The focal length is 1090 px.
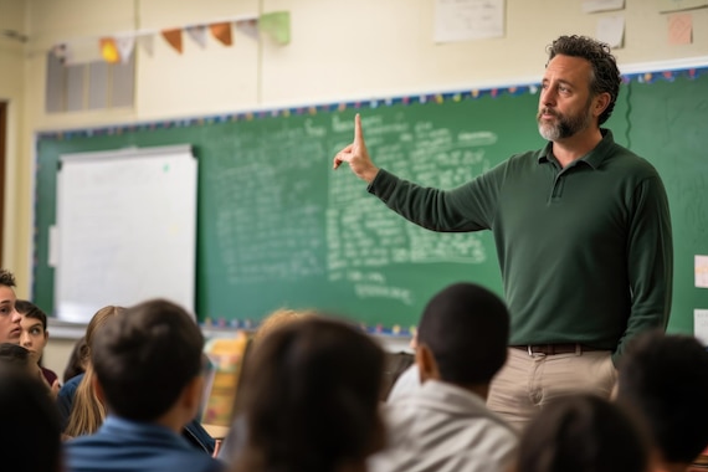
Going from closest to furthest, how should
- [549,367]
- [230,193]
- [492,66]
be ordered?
[549,367] < [492,66] < [230,193]

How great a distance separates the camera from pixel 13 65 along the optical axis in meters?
6.82

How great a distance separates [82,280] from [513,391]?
4.07 meters

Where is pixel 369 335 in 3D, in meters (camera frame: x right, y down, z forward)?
(0.02, 0.13, 1.47)

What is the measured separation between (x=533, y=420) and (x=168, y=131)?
5.00 metres

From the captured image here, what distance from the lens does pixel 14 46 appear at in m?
6.83

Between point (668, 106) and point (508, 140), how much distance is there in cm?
74

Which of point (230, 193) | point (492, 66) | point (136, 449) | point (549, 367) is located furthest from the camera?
point (230, 193)

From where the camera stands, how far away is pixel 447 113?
5041 mm

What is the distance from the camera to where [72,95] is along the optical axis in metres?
6.64

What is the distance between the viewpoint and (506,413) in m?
3.01

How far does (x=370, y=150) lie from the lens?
5.32m

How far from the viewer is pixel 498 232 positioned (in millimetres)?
3167

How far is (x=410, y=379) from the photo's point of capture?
1958mm

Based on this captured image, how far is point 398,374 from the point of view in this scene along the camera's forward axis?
4470 millimetres

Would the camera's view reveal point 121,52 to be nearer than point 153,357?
No

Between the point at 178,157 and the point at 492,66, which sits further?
the point at 178,157

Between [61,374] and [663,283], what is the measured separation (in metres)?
4.65

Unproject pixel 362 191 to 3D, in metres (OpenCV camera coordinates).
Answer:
(0.04, -0.22, 5.35)

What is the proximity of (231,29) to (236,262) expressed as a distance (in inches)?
49.4

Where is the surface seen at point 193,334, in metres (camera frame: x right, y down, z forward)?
(-0.28, 0.17, 1.90)

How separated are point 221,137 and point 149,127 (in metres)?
0.55

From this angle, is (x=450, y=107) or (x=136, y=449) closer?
(x=136, y=449)
